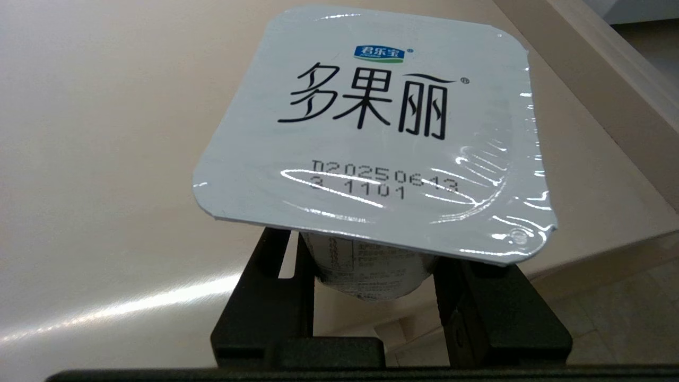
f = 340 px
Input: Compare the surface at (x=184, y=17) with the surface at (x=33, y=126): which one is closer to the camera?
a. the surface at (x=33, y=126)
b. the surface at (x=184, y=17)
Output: a.
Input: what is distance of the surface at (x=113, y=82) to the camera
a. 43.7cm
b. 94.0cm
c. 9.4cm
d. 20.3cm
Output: d.
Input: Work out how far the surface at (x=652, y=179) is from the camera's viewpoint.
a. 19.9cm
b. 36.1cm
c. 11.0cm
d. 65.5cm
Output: a.
